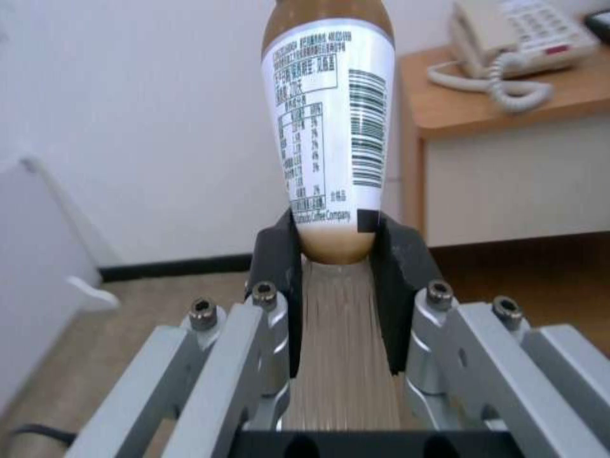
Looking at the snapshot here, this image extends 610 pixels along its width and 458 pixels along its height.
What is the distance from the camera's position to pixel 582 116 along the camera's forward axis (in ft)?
1.31

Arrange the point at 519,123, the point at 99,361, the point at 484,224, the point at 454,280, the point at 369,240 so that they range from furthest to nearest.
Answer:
the point at 99,361, the point at 454,280, the point at 484,224, the point at 519,123, the point at 369,240

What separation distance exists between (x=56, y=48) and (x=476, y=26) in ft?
3.18

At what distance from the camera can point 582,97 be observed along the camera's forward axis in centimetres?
39.9

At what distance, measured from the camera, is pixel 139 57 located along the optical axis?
2.581 ft

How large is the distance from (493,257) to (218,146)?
2.496 feet

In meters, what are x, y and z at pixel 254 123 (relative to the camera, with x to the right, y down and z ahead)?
(-0.137, -0.208, 0.825)

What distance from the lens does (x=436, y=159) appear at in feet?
1.52

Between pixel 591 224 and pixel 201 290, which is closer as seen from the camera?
pixel 591 224

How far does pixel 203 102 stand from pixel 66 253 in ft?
2.15

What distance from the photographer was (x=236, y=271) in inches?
41.37

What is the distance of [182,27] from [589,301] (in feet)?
3.33

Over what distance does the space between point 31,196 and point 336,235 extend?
3.944 feet

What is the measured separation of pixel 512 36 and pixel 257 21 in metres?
0.51

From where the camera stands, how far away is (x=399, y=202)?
86.8cm

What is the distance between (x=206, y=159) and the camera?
2.924 feet

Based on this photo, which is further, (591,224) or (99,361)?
(99,361)

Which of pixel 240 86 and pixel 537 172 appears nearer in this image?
pixel 537 172

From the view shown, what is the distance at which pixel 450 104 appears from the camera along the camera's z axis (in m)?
0.47

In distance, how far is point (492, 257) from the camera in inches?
31.33

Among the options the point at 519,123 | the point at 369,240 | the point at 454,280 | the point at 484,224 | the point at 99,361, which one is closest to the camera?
the point at 369,240

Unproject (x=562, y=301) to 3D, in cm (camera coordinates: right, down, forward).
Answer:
(55.5, 11.8, 67.4)

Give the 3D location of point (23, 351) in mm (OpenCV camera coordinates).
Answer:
(-805, 263, 886)
